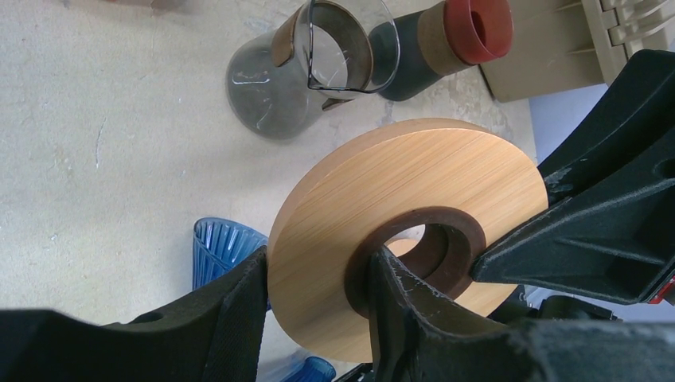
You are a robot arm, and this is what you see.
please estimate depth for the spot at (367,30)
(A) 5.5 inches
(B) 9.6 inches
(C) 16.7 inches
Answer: (B)
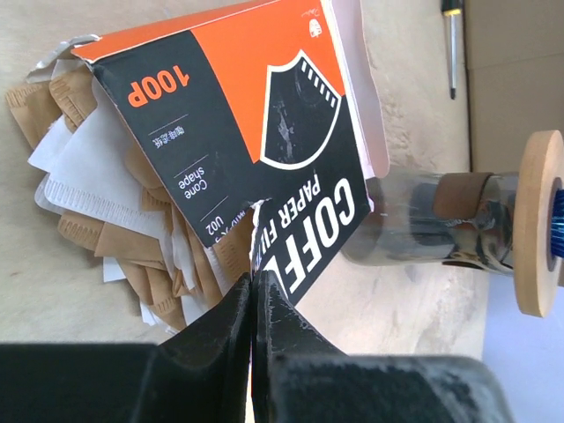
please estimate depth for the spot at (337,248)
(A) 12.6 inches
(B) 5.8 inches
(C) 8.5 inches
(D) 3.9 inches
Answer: (C)
